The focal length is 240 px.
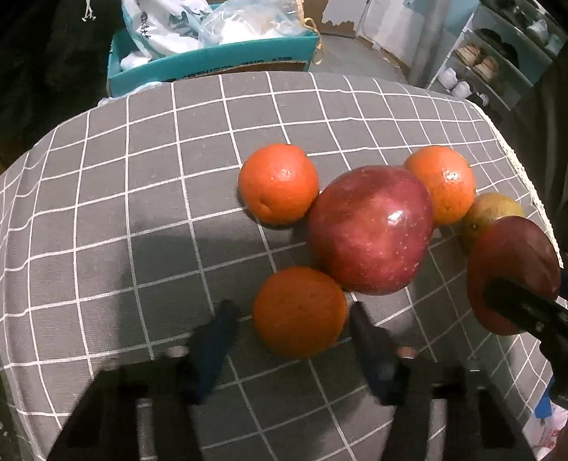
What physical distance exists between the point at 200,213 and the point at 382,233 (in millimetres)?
105

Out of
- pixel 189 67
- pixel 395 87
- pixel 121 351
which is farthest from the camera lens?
pixel 189 67

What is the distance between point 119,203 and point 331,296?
14.0 centimetres

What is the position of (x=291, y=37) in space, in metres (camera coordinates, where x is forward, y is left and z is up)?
(0.300, -0.010, 0.320)

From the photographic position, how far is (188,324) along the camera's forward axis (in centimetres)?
11.4

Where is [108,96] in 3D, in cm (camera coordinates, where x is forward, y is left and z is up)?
(24.5, 26.3, 20.6)

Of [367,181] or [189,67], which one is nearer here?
[367,181]

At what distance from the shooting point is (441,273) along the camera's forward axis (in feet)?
0.52

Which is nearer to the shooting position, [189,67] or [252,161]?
[252,161]

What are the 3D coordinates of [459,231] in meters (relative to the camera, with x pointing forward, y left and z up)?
(0.176, -0.160, 0.002)

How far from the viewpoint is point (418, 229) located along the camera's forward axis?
9.1 centimetres

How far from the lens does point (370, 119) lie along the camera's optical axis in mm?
201

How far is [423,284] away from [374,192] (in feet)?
0.33

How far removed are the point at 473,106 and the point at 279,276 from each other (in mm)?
408

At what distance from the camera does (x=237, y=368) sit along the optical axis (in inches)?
4.31

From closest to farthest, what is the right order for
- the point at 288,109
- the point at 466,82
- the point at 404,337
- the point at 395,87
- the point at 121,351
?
the point at 121,351 → the point at 404,337 → the point at 288,109 → the point at 395,87 → the point at 466,82

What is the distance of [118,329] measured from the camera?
3.93 inches

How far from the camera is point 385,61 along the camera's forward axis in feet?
3.86

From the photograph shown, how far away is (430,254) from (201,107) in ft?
0.70

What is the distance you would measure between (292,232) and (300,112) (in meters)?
0.11

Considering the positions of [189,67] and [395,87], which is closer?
[395,87]

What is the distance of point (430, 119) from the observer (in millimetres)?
222

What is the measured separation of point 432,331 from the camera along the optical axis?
0.14 meters
